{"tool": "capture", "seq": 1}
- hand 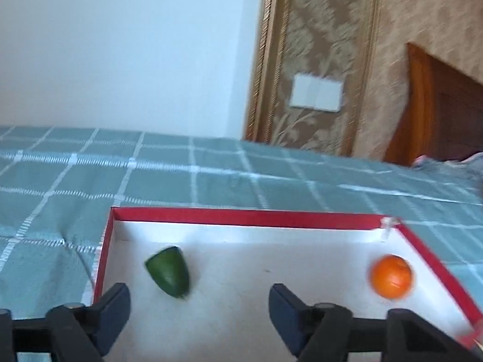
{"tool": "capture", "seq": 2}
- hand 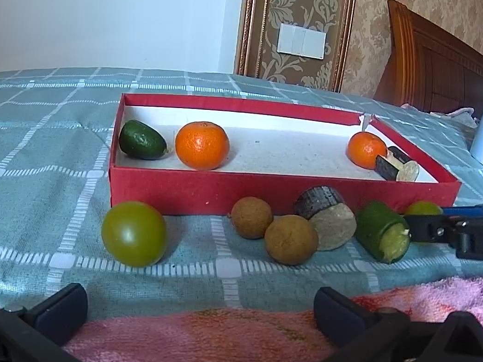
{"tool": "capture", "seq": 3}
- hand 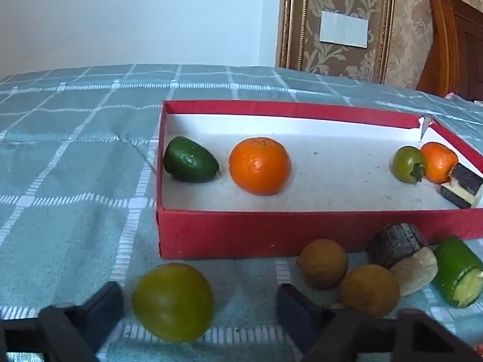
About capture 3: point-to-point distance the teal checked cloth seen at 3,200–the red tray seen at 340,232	23.8 cm
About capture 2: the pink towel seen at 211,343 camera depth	12.3 cm
